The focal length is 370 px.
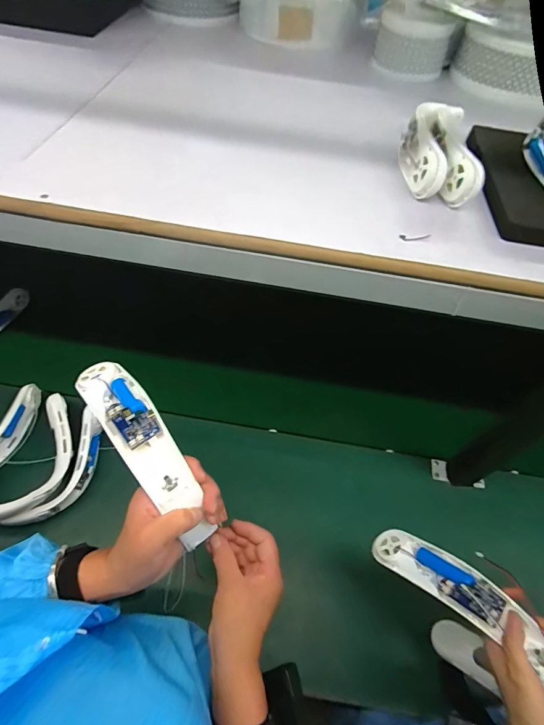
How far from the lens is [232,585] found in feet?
1.227

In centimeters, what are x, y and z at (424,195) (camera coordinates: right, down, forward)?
(17.6, -19.3, 42.9)

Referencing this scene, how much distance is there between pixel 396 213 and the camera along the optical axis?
464 mm

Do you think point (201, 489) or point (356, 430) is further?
point (356, 430)

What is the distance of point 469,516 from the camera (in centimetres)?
78.7

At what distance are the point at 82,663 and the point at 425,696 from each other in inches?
20.99

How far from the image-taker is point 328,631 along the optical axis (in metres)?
0.598

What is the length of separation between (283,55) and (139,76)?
0.293 metres

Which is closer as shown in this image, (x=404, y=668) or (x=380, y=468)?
(x=404, y=668)

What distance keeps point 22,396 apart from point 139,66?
608 mm

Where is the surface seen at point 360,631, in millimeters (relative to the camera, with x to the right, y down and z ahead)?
(141, 430, 594)

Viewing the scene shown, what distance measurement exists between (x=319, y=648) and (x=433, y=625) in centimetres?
18.1

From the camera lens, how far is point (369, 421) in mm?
788

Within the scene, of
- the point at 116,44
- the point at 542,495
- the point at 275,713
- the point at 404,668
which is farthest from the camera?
the point at 542,495

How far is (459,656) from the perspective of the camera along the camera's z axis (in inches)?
20.41

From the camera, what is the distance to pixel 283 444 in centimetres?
73.3

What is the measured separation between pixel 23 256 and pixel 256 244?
1386 mm

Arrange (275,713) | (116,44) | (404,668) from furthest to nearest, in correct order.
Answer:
1. (116,44)
2. (404,668)
3. (275,713)

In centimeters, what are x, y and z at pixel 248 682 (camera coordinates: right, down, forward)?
(-2.1, 29.1, 33.8)

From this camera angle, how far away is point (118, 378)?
0.419 metres

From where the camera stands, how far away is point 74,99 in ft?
1.726

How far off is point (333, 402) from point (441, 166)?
1.609ft

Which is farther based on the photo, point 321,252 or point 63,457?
point 63,457
